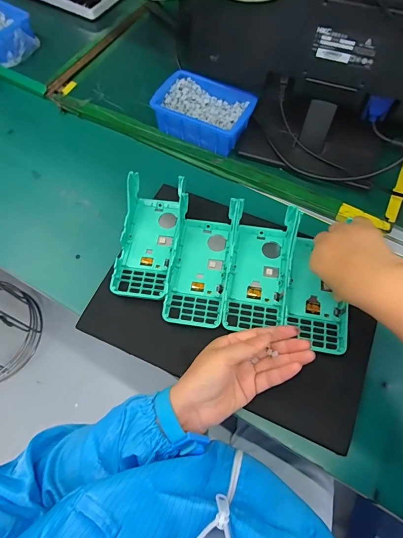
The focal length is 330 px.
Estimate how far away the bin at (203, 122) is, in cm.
53.4
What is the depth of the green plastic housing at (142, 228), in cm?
44.0
